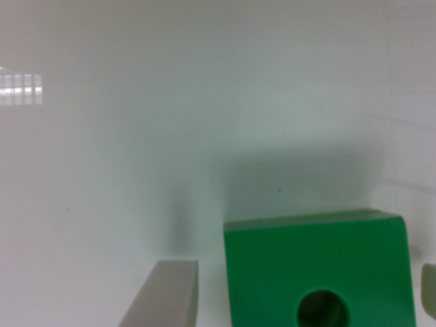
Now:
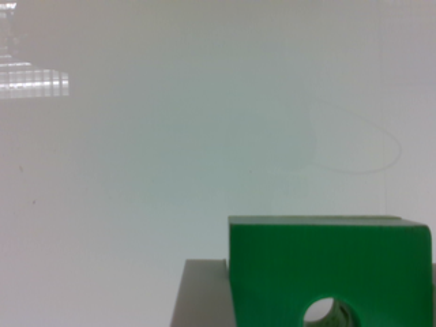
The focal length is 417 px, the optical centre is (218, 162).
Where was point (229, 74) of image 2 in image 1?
out of view
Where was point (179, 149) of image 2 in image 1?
[124, 137]
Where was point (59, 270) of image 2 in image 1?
out of view
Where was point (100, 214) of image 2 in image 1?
out of view
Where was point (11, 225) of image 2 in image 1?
out of view
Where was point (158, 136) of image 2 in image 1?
[79, 110]
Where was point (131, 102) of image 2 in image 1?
[21, 36]
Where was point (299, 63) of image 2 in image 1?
out of view
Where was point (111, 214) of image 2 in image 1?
out of view
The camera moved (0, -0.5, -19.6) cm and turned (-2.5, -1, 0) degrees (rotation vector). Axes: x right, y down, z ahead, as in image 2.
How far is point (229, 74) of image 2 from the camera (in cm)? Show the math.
In image 1: out of view, so can't triangulate
Estimated depth: about 35.9 cm
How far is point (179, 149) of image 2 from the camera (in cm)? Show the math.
In image 1: (124, 137)
Lens distortion: small
With the camera's turn undone = (124, 137) rotated by (2.5, 1, 0) degrees = (131, 119)
Shift in x = 131 - 179 = -48 px
Pixels from centre = 131 - 218 = -87 px
Depth = (focal length * move right - pixels from centre * move ahead) / shift = (417 * 0 - (-87) * (-19.6)) / (-48) = (0 - 1705.2) / (-48) = -1705.2 / (-48) = 35.5 cm
